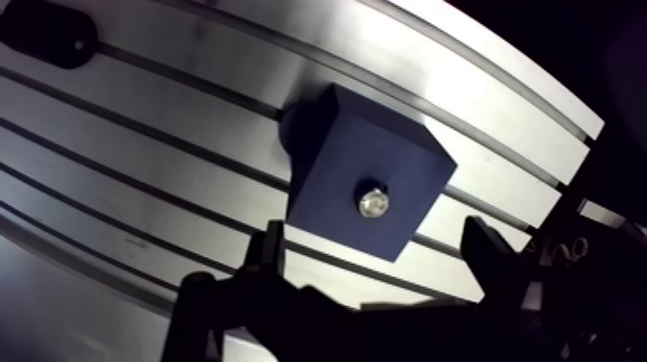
the small metallic bolt at 374,201 width estimate: 1.6cm
the blue cube-shaped block z-depth: 19.0cm
the small metallic bolt at 374,201 camera distance: 19.9cm
